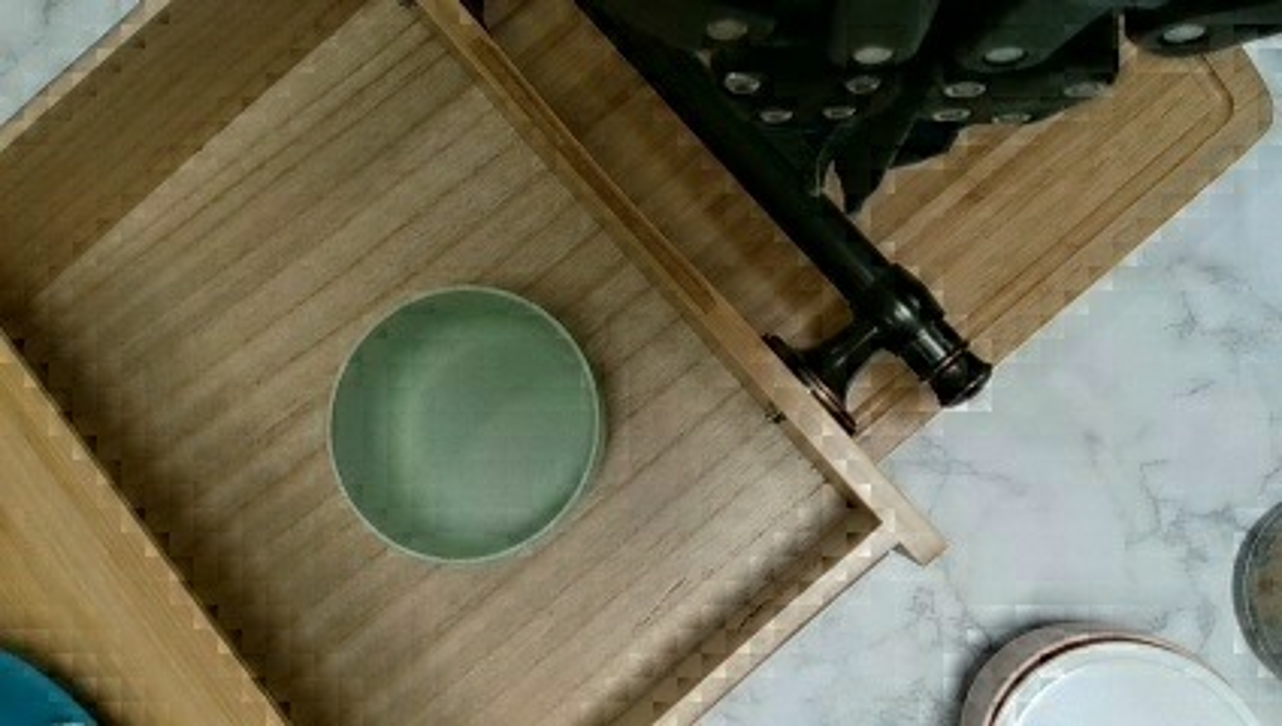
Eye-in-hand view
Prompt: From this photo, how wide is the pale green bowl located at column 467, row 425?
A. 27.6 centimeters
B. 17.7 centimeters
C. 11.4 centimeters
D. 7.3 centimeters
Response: C

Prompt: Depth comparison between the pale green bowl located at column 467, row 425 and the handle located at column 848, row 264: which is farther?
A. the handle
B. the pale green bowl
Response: B

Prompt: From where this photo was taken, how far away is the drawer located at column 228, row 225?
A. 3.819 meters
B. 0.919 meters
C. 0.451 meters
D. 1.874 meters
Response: C

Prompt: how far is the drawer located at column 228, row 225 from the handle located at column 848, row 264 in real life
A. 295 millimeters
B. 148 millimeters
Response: A

